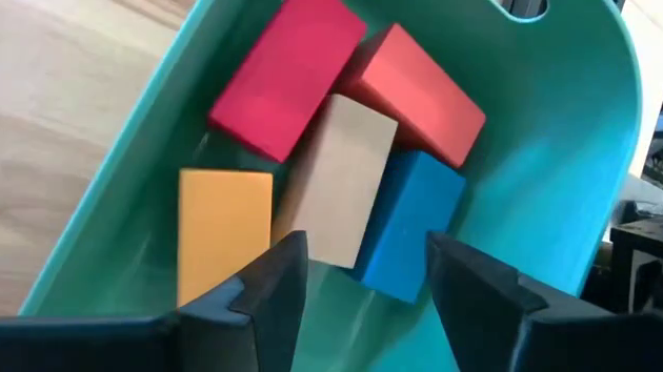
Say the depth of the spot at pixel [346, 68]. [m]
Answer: The spot at pixel [346, 68] sits about 0.139 meters away.
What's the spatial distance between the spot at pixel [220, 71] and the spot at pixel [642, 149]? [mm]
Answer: Roughly 323 millimeters.
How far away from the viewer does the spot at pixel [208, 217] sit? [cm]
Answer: It's about 10.7 centimeters away.
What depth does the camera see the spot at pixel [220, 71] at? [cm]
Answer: Estimated at 13.2 centimeters.
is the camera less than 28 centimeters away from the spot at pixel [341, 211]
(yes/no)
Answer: yes
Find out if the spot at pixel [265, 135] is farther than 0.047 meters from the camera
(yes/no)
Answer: yes
